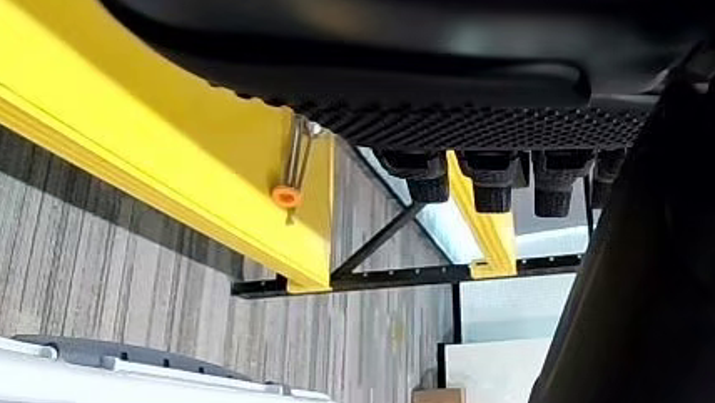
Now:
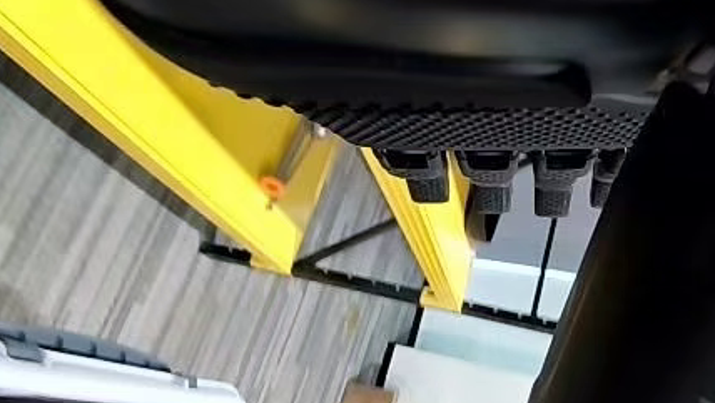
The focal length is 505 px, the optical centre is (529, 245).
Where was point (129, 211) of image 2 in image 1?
[150, 268]
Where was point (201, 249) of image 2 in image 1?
[234, 292]
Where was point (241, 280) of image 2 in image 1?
[282, 313]
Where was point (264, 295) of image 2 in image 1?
[308, 323]
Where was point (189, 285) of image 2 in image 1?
[233, 331]
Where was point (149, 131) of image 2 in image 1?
[144, 160]
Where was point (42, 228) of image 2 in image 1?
[66, 304]
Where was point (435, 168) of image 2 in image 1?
on the gripper
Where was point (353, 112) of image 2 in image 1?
on the gripper
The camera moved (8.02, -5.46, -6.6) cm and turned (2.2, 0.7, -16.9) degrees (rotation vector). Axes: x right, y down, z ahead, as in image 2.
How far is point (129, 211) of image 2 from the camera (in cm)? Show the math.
In image 1: (150, 268)
Lens distortion: small
Without the rotation = (150, 268) rotated by (-2.2, -0.7, 16.9) degrees = (148, 174)
Shift in y = 174 - 211 = -37 px
Pixels from centre = 174 - 245 = -71 px
Depth = (focal length × move down - pixels from centre × move ahead) / shift = (505 × (-5.46) - (-71) × (-6.6)) / (-37) = (-2757.3 - 468.6) / (-37) = -3225.9 / (-37) = 87.2 cm
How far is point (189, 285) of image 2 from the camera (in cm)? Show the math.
In image 1: (233, 331)
Lens distortion: small
Without the rotation = (233, 331) rotated by (-2.2, -0.7, 16.9) degrees = (208, 259)
Shift in y = 259 - 285 = -26 px
Pixels from centre = 259 - 245 = 14 px
Depth = (focal length × move down - pixels from centre × move ahead) / shift = (505 × (-5.46) - 14 × (-6.6)) / (-26) = (-2757.3 - (-92.4)) / (-26) = -2664.9 / (-26) = 102.5 cm
